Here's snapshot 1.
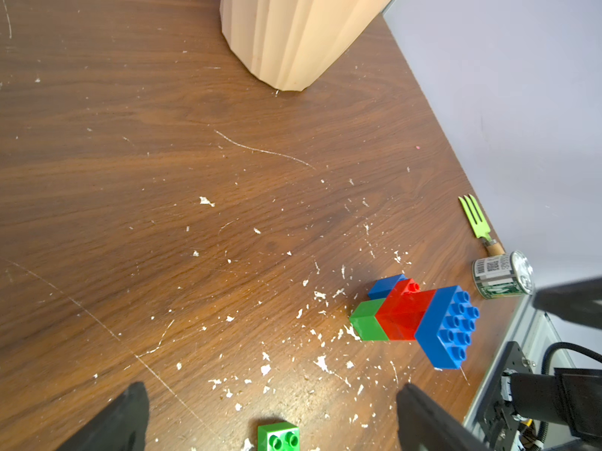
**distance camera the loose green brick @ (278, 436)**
21.2 centimeters.

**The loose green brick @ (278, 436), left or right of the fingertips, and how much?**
Right 0.7 centimeters.

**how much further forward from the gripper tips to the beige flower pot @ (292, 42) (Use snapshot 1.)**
28.7 centimeters.

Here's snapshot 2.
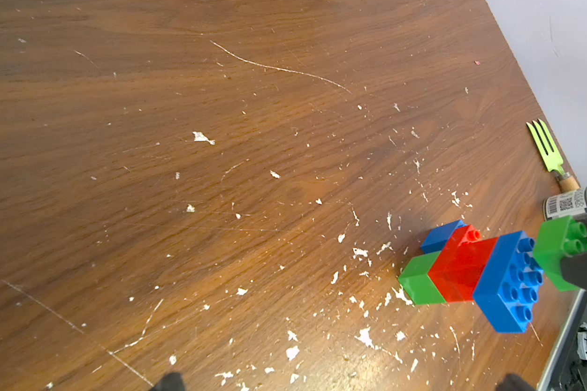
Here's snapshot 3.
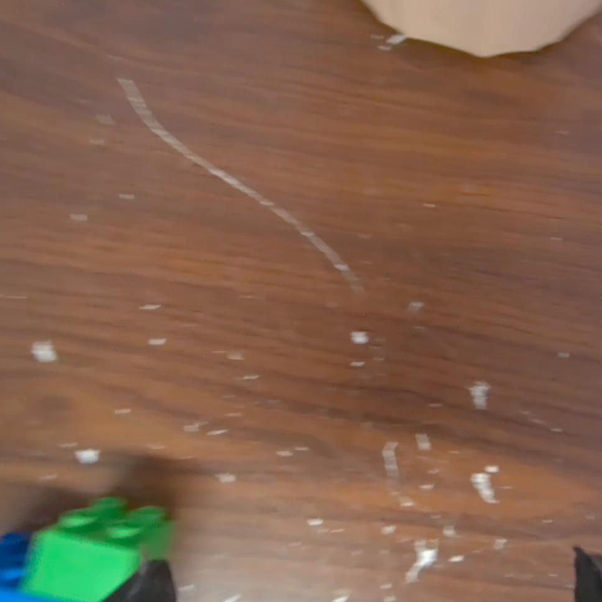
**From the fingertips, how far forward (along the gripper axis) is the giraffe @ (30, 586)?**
2.8 centimeters.

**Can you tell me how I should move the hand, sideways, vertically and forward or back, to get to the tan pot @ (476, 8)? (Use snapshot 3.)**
Right 4.4 centimeters, up 12.7 centimeters, forward 14.3 centimeters.

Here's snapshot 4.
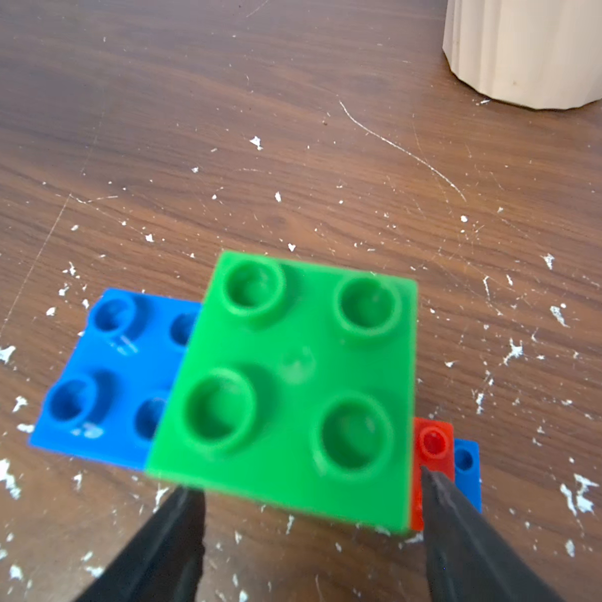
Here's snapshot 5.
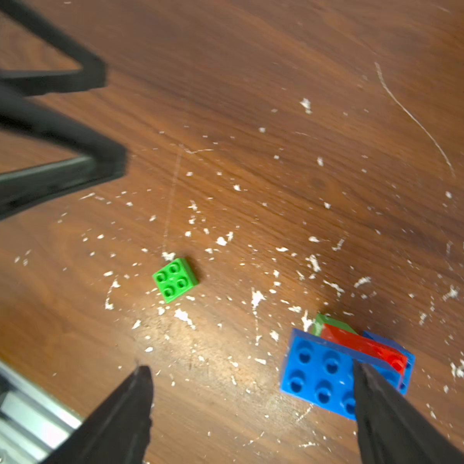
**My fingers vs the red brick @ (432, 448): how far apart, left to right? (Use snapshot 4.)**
Right 4.2 centimeters.

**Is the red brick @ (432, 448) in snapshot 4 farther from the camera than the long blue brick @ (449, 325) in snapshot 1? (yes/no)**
No.

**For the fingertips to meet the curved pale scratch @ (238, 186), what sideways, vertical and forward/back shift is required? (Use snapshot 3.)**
Left 5.7 centimeters, up 6.5 centimeters, forward 13.5 centimeters.

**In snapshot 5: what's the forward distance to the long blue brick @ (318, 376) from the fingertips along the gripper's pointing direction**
3.7 centimeters.

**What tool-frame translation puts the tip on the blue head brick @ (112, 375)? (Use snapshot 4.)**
Left 3.8 centimeters, up 4.6 centimeters, back 0.9 centimeters.

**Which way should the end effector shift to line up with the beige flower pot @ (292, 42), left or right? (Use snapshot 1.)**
Right.

